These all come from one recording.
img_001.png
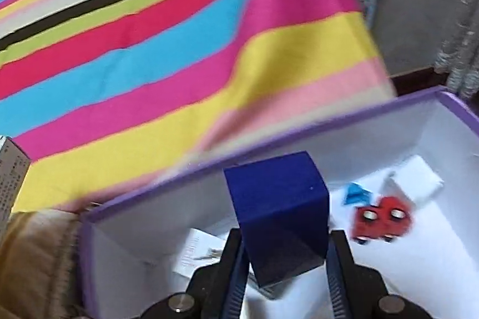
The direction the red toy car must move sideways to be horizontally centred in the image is left.
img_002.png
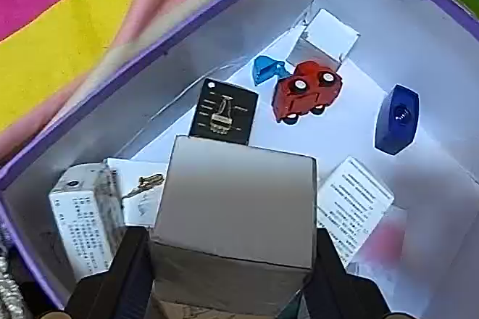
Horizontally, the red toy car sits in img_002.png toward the right.
